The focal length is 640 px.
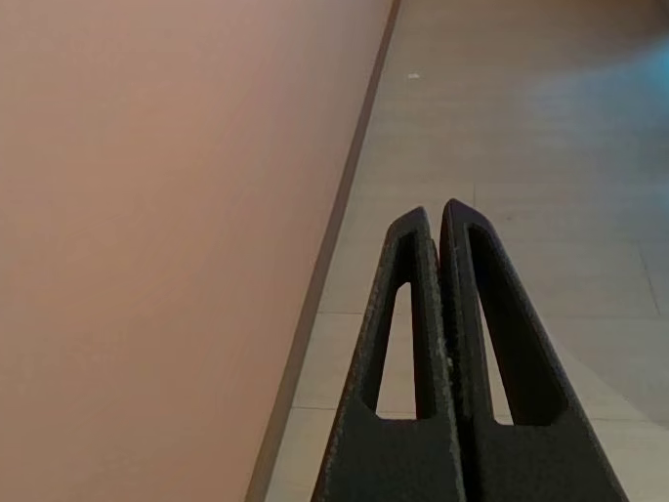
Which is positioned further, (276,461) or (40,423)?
(276,461)

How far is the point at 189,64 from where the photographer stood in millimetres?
643

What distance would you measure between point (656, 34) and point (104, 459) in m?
1.812

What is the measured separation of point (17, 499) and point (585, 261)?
93.2 centimetres

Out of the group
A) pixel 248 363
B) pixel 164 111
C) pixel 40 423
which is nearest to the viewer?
pixel 40 423

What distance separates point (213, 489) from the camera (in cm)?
69.2

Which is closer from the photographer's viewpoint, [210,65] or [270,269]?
[210,65]

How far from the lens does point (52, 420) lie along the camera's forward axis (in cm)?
43.7

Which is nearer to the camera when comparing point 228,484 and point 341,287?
point 228,484

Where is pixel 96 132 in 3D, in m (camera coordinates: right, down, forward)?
(-0.175, -0.088, 0.486)

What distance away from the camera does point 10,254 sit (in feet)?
1.308

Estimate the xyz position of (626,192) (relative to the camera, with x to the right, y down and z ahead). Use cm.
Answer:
(57.4, -11.4, 120.2)

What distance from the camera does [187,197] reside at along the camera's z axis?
63.6cm

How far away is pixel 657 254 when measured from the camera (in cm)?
105.8

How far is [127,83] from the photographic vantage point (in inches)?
20.81

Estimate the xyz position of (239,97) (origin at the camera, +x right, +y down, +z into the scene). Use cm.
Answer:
(-11.0, -18.3, 77.1)

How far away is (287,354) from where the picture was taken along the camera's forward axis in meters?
0.934

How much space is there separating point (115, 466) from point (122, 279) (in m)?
0.146

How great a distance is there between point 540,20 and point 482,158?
82.8 centimetres

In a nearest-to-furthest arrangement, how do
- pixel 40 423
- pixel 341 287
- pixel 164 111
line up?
pixel 40 423
pixel 164 111
pixel 341 287

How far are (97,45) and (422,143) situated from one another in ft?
3.429

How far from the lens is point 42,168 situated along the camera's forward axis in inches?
16.87

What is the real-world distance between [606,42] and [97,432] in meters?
1.729
